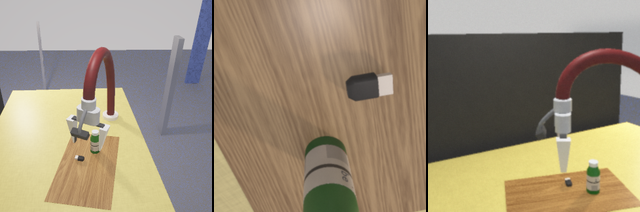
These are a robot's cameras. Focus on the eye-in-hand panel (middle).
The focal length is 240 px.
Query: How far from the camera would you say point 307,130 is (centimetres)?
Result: about 24.1 centimetres
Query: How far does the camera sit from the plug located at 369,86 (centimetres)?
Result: about 20.3 centimetres
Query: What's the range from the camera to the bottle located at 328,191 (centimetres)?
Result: about 18.0 centimetres
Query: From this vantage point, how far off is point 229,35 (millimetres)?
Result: about 195 millimetres
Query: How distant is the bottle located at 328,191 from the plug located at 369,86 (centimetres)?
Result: about 9.1 centimetres
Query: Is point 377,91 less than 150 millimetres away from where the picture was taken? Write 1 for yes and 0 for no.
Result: 0
